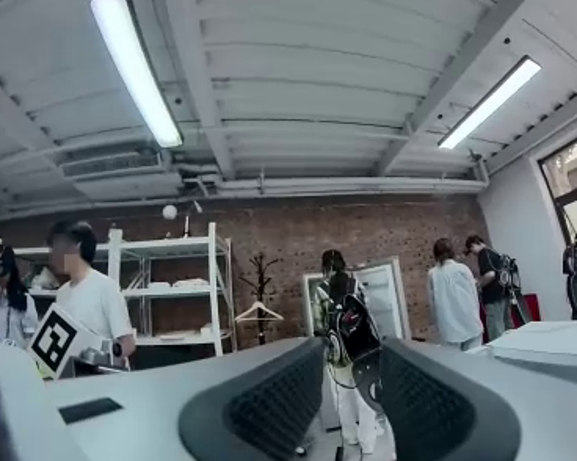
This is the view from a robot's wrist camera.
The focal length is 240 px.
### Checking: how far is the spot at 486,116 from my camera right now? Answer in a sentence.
The depth is 4.7 ft.

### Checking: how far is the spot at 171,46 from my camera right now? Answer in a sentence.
The depth is 4.6 ft.

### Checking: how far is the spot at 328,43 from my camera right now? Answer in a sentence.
The depth is 4.6 ft.

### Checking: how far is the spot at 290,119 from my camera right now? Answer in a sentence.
The depth is 7.4 ft.

